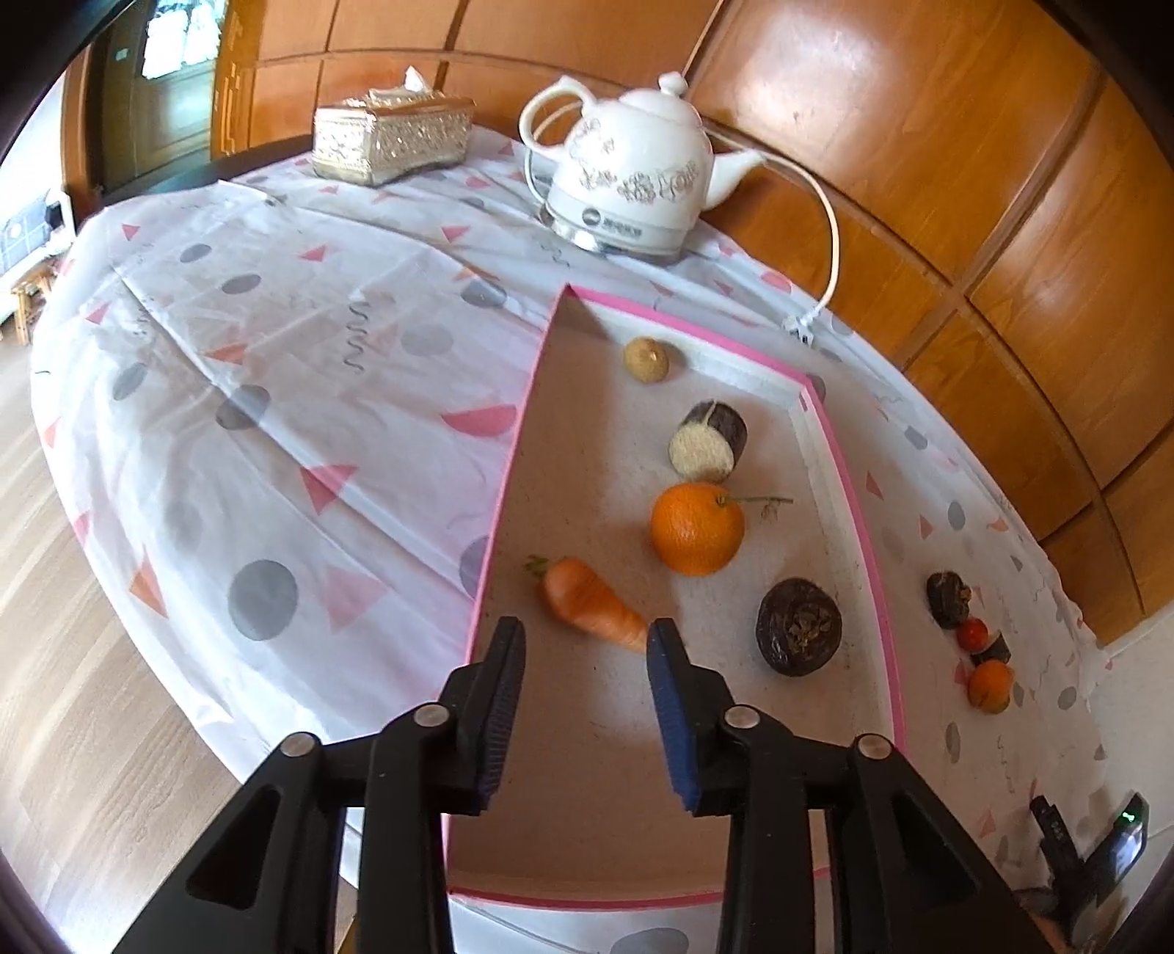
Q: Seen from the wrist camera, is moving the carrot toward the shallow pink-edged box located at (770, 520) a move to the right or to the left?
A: right
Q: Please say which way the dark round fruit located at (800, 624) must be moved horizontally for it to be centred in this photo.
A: left
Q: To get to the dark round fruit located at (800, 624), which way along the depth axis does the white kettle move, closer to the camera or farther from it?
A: closer
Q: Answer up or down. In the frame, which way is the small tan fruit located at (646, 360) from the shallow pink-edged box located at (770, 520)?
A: up
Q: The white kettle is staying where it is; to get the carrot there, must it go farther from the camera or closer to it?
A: farther
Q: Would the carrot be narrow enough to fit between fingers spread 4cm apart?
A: yep
